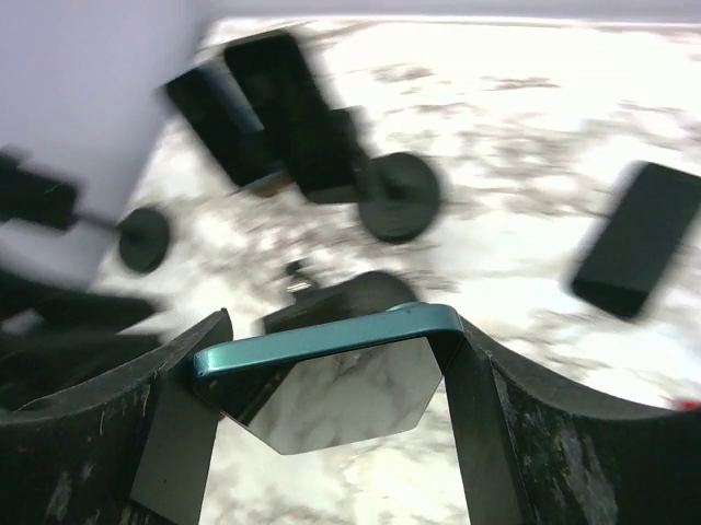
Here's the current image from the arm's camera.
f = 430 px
Q: Roughly where is the black phone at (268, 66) relative to the camera, in meters? Use x right, y forward, z up for the axes and give x, y, z.
A: -0.053, 0.267, 0.124
